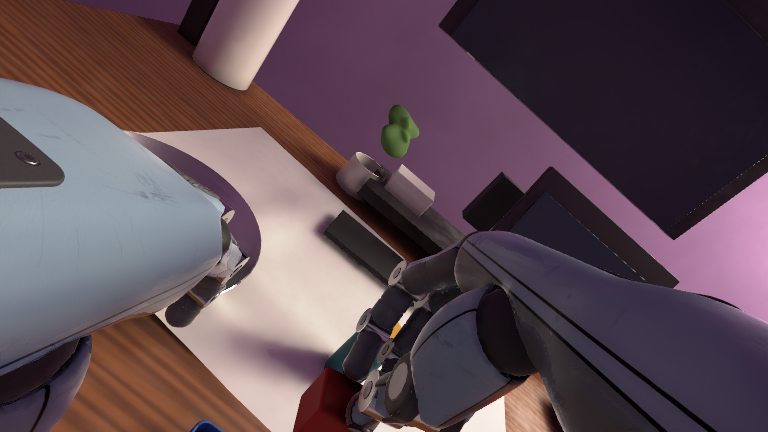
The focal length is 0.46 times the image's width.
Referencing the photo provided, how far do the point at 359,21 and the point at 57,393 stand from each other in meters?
1.61

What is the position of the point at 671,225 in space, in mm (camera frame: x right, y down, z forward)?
(755, 25, 952)

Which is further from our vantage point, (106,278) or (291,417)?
(291,417)

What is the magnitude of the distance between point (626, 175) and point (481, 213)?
0.37 metres

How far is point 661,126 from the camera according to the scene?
0.88 meters

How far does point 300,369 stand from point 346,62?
1.33m

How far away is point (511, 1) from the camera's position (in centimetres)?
84.4

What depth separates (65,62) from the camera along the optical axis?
2.070 feet

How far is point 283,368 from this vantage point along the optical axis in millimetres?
468

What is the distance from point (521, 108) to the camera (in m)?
1.46

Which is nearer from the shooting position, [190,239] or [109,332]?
[190,239]

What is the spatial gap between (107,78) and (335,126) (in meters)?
1.00

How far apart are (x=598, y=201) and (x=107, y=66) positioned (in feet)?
5.51

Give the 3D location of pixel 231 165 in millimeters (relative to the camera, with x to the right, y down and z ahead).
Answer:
(-309, -102, 734)

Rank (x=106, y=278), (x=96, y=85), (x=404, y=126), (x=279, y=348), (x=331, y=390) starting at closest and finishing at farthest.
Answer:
(x=106, y=278) < (x=331, y=390) < (x=279, y=348) < (x=96, y=85) < (x=404, y=126)

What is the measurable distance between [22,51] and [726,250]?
2.25m

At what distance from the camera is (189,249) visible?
0.286 feet

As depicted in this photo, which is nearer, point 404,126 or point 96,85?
point 96,85

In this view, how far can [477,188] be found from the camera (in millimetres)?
1602

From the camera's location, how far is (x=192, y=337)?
41.6cm

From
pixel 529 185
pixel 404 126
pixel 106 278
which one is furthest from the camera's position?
pixel 529 185

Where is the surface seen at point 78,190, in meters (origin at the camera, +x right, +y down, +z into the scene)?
(-0.052, -0.004, 0.062)

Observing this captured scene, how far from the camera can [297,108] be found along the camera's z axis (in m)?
1.62
